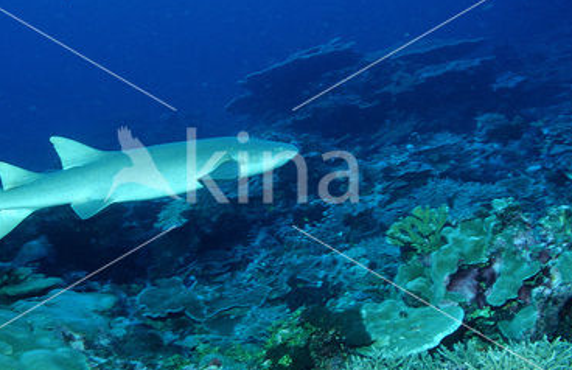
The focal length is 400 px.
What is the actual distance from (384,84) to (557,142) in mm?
6311

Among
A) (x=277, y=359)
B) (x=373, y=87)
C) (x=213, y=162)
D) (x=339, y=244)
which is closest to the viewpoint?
(x=277, y=359)

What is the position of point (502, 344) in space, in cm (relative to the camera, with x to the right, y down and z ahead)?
(213, 159, 447)

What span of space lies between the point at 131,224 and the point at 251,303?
12.1 feet

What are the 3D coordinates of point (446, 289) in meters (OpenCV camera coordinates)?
(1.81, 1.20, 5.03)

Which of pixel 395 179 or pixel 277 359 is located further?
pixel 395 179

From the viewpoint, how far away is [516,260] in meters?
4.78

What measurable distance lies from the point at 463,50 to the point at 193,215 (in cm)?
1564

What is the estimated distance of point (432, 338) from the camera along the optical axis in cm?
426

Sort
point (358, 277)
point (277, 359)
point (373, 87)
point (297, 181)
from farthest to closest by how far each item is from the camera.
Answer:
point (373, 87) > point (297, 181) > point (358, 277) > point (277, 359)

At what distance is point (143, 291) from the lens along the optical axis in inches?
261

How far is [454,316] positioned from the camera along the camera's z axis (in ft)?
14.8

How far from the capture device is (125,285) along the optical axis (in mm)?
7348

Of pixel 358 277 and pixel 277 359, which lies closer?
pixel 277 359

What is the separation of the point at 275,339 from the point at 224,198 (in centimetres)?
543

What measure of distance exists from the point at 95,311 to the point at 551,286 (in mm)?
5357

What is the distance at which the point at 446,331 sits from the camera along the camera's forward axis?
4331 mm

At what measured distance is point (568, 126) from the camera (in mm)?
12146

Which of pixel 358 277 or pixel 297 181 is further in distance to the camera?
pixel 297 181

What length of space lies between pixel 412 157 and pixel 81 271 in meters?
8.81

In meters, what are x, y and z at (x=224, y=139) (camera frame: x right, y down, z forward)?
(-1.03, -0.76, 6.47)

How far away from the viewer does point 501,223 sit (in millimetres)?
5032

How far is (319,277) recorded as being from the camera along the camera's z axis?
7.20m
